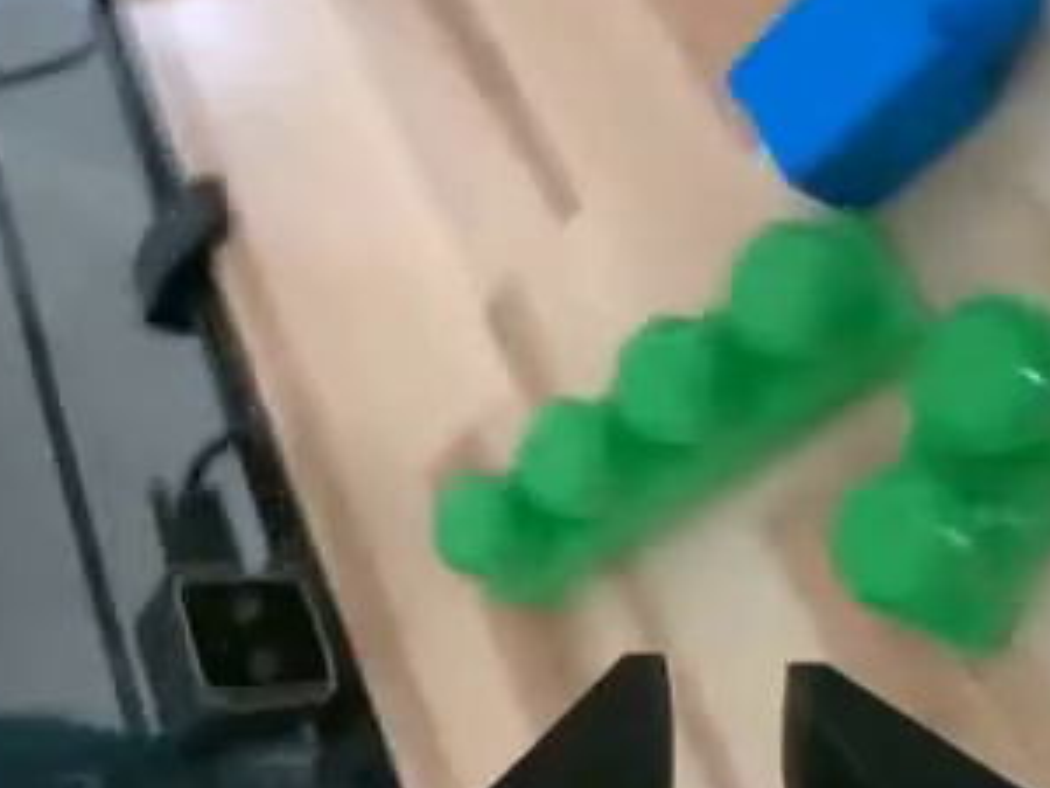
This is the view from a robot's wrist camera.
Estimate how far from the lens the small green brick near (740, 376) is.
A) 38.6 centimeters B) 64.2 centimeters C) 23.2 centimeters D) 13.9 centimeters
C
